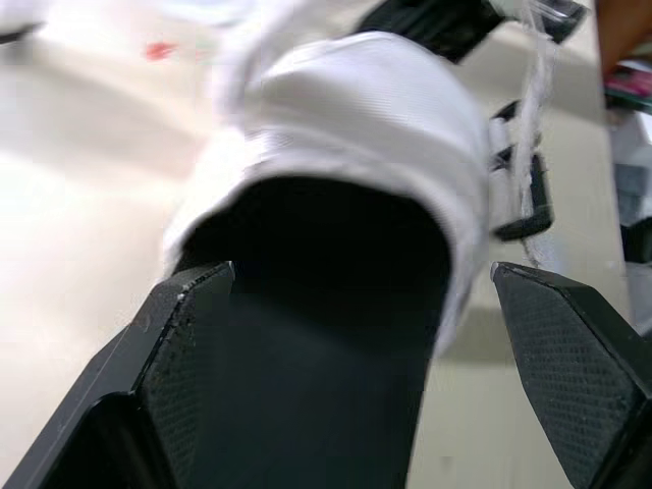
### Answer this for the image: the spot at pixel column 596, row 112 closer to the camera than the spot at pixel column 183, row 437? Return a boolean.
False

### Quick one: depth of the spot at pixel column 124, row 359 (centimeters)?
~6.0 centimetres

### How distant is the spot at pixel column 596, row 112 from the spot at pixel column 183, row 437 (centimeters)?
~31.6 centimetres

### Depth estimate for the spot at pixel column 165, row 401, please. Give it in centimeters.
~6.2 centimetres

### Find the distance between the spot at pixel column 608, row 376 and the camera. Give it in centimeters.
~6.0 centimetres

